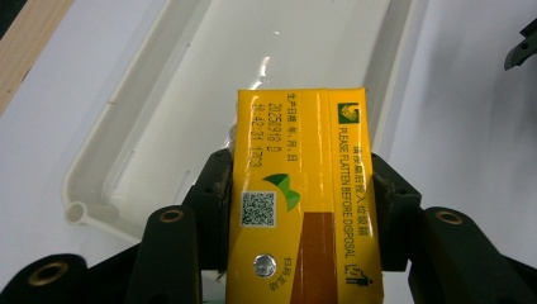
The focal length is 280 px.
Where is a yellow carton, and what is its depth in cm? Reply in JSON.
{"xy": [304, 256], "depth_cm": 7.6}
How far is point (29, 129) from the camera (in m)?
0.260
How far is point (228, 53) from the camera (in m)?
0.260
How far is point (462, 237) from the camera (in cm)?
6.2
